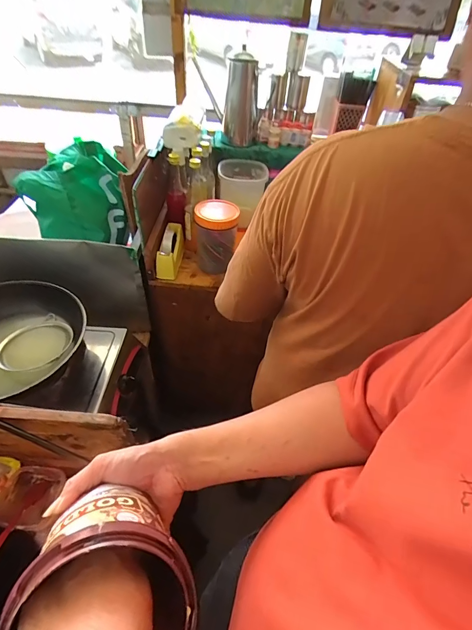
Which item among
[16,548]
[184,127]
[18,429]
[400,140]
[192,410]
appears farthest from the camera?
[192,410]

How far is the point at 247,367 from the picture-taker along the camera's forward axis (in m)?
1.28

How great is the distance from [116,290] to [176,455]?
64.5 cm

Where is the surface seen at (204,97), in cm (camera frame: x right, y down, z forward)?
(-11.1, -76.6, 121.6)

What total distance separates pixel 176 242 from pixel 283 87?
0.68 meters

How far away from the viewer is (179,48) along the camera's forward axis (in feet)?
3.59

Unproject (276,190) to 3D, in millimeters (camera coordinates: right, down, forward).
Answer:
(56, -173, 479)

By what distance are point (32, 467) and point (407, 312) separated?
2.223 feet

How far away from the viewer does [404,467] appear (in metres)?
0.23

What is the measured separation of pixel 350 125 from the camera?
4.029ft

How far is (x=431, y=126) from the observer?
14.60 inches

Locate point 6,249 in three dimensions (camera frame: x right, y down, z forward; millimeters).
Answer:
(-560, -161, 842)

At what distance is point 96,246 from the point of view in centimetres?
83.3

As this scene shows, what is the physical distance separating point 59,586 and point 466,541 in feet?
0.87

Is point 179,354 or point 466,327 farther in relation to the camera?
point 179,354

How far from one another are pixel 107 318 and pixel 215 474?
72.9 cm

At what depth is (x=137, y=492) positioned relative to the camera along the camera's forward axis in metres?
0.36

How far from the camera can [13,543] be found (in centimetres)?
57.9

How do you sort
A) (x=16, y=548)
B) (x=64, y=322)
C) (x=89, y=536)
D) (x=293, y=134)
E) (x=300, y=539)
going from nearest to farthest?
(x=89, y=536) → (x=300, y=539) → (x=16, y=548) → (x=64, y=322) → (x=293, y=134)

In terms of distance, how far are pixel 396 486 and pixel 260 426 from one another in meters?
0.18

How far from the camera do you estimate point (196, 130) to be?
3.406 ft

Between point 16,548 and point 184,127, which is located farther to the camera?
point 184,127

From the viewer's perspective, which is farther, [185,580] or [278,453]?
[278,453]
